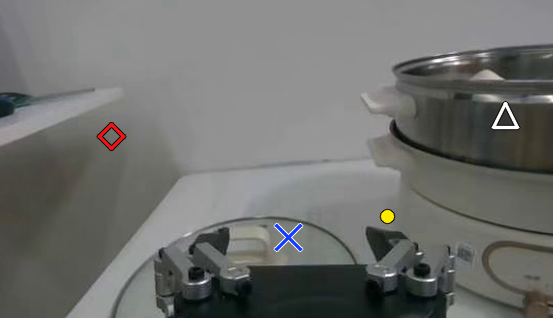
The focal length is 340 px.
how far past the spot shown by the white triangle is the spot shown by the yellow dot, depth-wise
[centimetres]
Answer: 25.3
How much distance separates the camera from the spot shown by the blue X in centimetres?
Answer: 48.4
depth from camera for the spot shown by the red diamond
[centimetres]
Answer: 75.6
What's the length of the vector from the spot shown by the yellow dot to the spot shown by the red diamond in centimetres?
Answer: 60.3
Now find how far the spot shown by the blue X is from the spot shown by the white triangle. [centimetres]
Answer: 31.2
